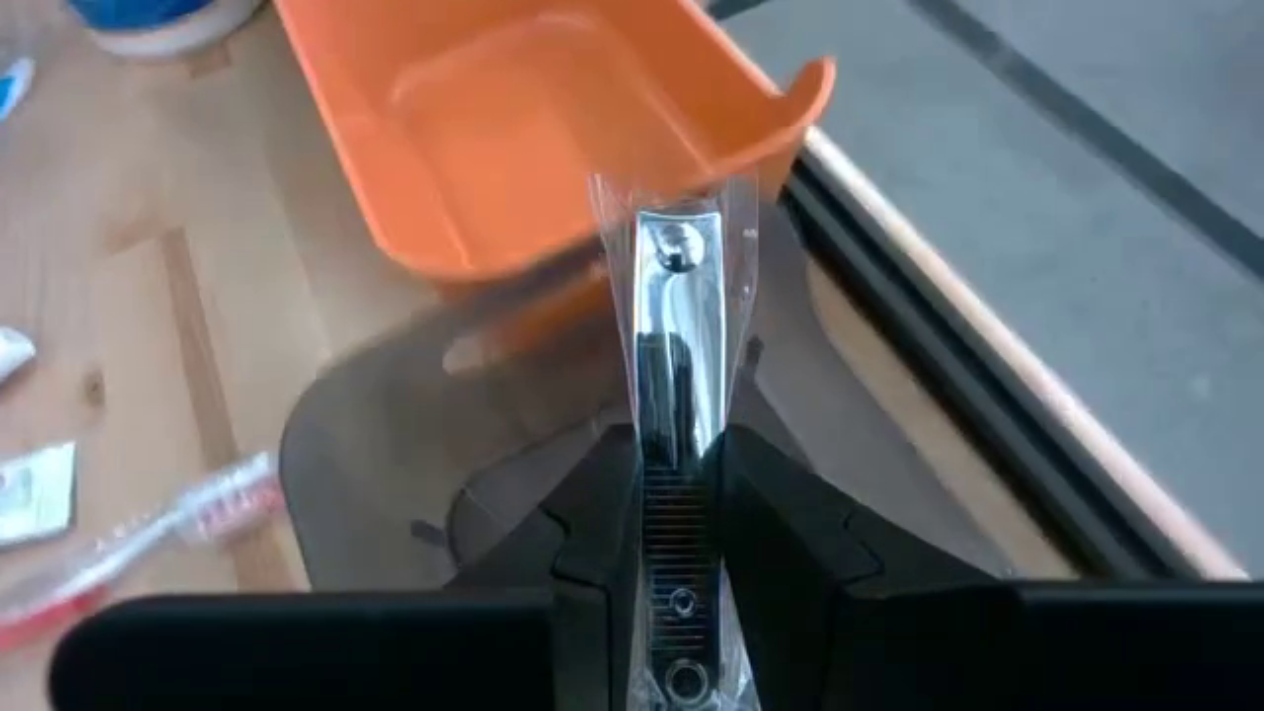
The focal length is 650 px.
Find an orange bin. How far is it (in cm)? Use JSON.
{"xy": [494, 97], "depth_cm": 30.8}
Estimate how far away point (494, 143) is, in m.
0.296
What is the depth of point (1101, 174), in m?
1.251
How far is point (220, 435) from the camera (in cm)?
24.3
